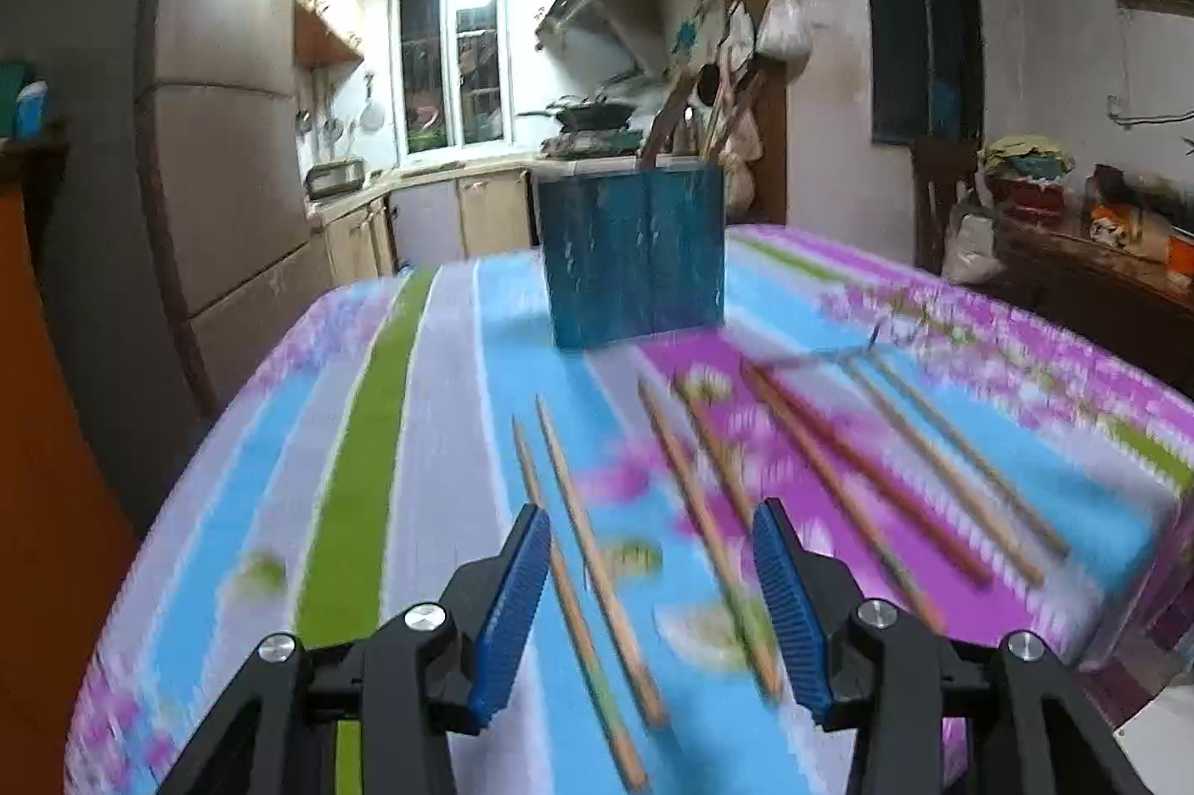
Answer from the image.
Does the blue utensil holder at x=635, y=255 stretch wider than 7 cm?
yes
What's the depth to the blue utensil holder at x=635, y=255? [centimeters] Round it. Digits only.
37
